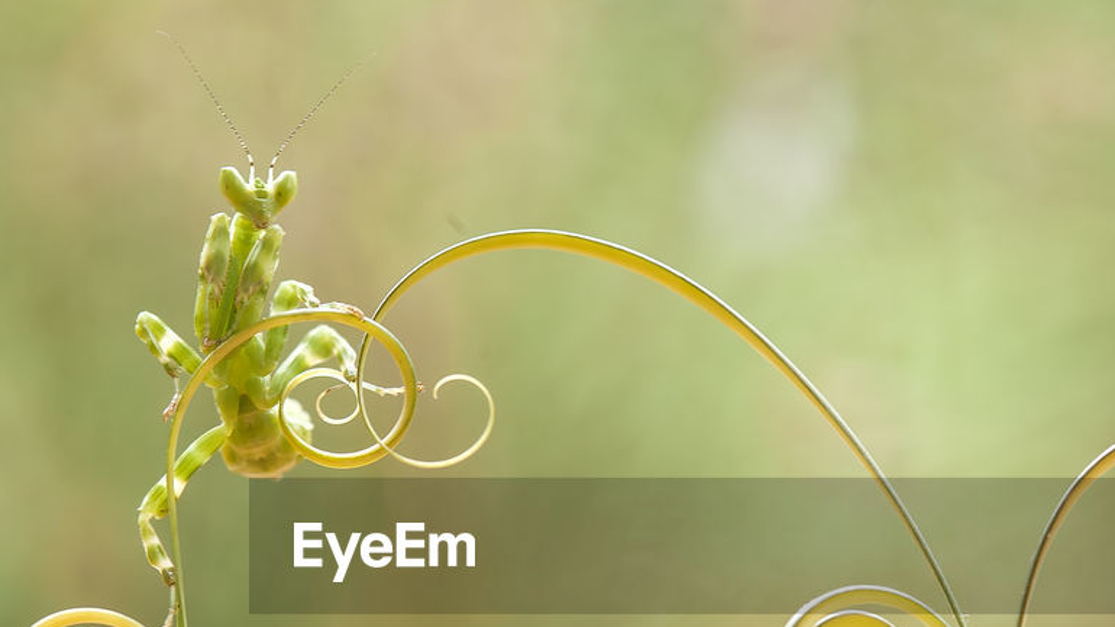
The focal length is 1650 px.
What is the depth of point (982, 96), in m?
0.20
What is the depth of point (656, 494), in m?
0.20
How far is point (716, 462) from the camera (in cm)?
20.1
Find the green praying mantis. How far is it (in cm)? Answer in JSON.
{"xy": [257, 356], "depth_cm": 13.5}
